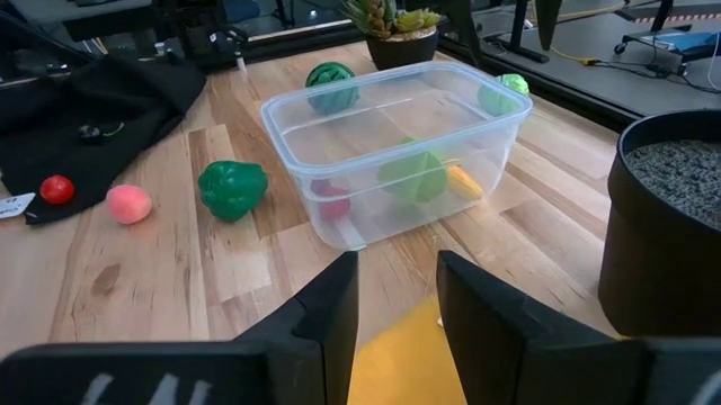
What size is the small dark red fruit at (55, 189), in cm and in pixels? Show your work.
Real size ≈ 2.7 cm
Edges: (45, 179), (67, 200)
Apparent size = sqrt((67 - 45)^2 + (200 - 179)^2) = 30 px
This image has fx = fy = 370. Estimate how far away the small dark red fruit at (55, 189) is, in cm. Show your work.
Depth = focal length * real size / apparent size = 370 * 2.7 / 30 = 33.3 cm
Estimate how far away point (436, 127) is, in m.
0.356
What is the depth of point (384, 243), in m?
0.274
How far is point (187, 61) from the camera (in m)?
0.561
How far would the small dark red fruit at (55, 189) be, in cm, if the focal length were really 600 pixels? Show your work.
Depth = focal length * real size / apparent size = 600 * 2.7 / 30 = 54.0 cm
